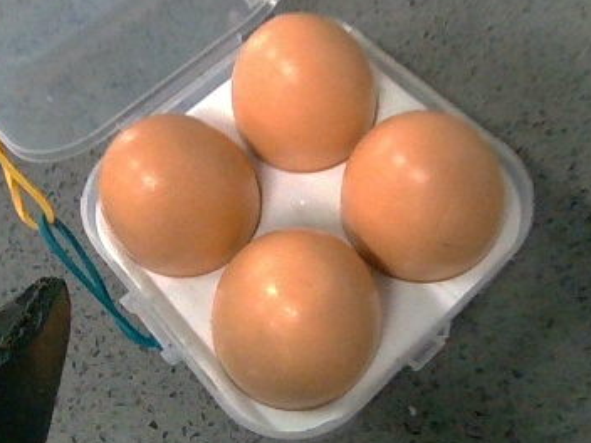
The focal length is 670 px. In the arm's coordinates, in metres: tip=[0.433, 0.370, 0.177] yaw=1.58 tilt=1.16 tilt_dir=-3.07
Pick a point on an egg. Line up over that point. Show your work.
Egg: at (296, 309)
Where the gripper would land: (347, 421)
Error right in the image ≈ -0.009 m
Error up in the image ≈ 0.017 m
Image right, in the arm's axes = (cos(yaw), sin(yaw)) = (cos(1.58), sin(1.58)) = (-0.009, 1.000)
Image up, in the arm's axes = (-sin(yaw), cos(yaw)) = (-1.000, -0.009)
Move = error right · image right + error up · image up = -0.009 · (-0.009, 1.000) + 0.017 · (-1.000, -0.009) = (-0.017, -0.009) m
Target = tip + move = (0.433, 0.370) + (-0.017, -0.009) = (0.416, 0.361) m
Distance to move = √((-0.017)² + (-0.009)²) = 0.019 m
Lined up already (within 0.02 m)? 0.019 < 0.02, so yes
